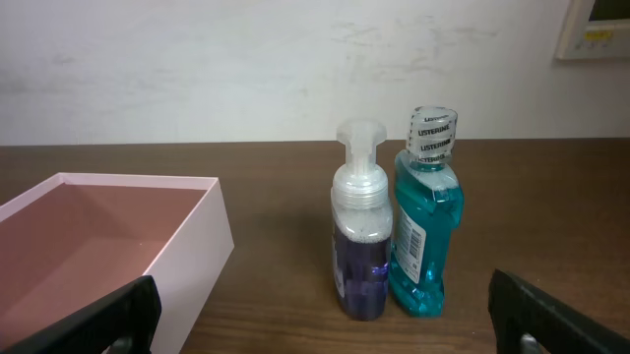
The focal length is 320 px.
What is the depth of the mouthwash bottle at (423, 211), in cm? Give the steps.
Physical size: about 4.2 cm
Edges: (399, 210), (460, 213)
Size in the image = sqrt((460 - 399)^2 + (213 - 210)^2) = 61 px
Depth = focal length * physical size / size in the image = 320 * 4.2 / 61 = 22.0 cm
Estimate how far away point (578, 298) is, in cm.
28.6
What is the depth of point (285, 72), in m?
0.573
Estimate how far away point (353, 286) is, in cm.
25.6
